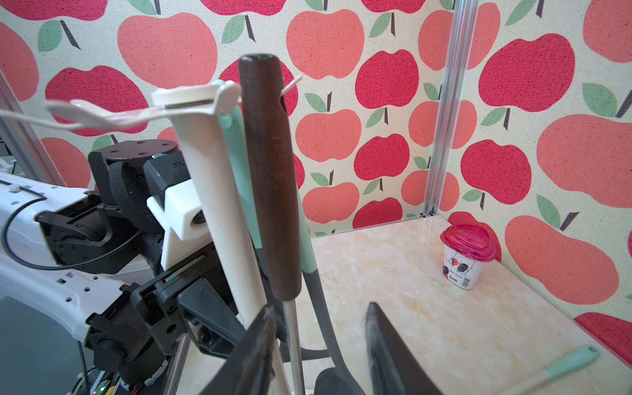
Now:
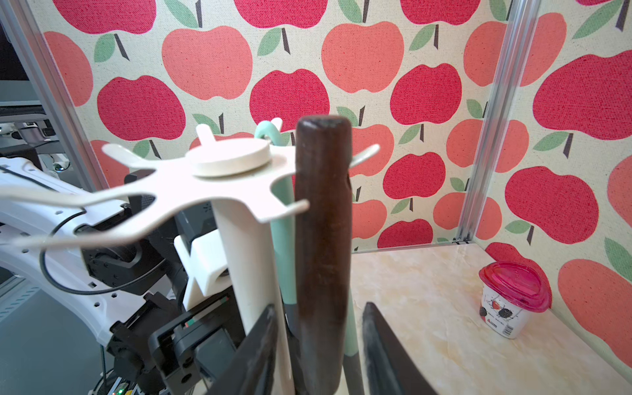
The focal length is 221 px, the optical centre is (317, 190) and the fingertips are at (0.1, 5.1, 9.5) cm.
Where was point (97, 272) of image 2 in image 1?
[65, 256]
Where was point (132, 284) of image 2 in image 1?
[103, 259]
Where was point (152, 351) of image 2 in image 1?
[135, 304]
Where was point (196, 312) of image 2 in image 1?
[174, 270]
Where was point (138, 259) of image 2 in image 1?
[109, 238]
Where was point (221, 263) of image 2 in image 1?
[194, 205]
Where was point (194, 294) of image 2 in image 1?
[171, 244]
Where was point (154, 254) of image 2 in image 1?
[125, 232]
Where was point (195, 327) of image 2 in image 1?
[175, 280]
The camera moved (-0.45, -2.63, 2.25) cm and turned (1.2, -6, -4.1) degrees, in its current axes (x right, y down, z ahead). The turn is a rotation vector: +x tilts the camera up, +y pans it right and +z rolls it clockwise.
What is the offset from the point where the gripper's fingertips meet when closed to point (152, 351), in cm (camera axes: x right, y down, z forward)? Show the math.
In image 1: (135, 304)
Lens distortion: small
Without the rotation = (135, 304) rotated by (-1.2, 6, 4.1) degrees = (162, 289)
Shift in y = 289 - 351 = -62 px
Pixels from centre = 289 - 190 = 99 px
Depth = (focal length · move down - pixels from centre · move ahead) / shift = (221 · (-2.63) - 99 · 2.25) / (-62) = (-581.23 - 222.75) / (-62) = -803.98 / (-62) = 13.0 cm
Right of the camera ≈ -9.7 cm
Down from the camera ≈ 8.8 cm
From the fingertips = (right, down, depth) - fingertips = (-9.7, 8.8, 13.0) - (0.1, 5.1, 9.5) = (-9.8, 3.7, 3.5) cm
Would the fingertips close on that exact spot? no
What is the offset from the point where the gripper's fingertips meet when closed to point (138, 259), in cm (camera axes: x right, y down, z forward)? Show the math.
In image 1: (109, 238)
Lens distortion: small
Without the rotation = (109, 238) rotated by (-1.2, 6, 4.1) degrees = (145, 226)
Shift in y = 226 - 259 = -33 px
Pixels from centre = 226 - 190 = 36 px
Depth = (focal length · move down - pixels from centre · move ahead) / shift = (221 · (-2.63) - 36 · 2.25) / (-33) = (-581.23 - 81) / (-33) = -662.23 / (-33) = 20.1 cm
Right of the camera ≈ -16.3 cm
Down from the camera ≈ 5.9 cm
From the fingertips = (right, down, depth) - fingertips = (-16.3, 5.9, 20.1) - (0.1, 5.1, 9.5) = (-16.4, 0.8, 10.6) cm
Would the fingertips close on that exact spot? no
